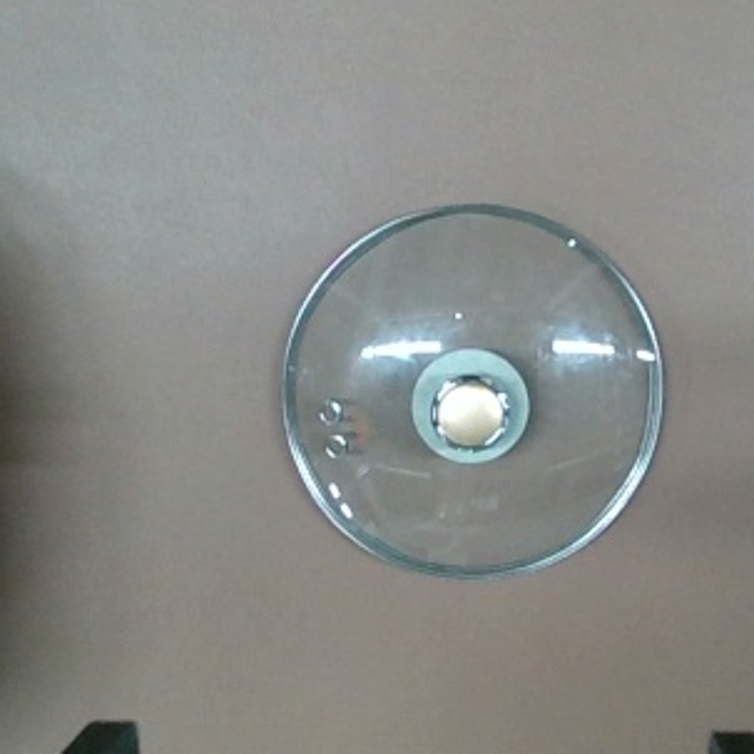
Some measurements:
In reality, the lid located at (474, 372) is 241 mm wide.
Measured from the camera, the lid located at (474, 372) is 588 mm away.
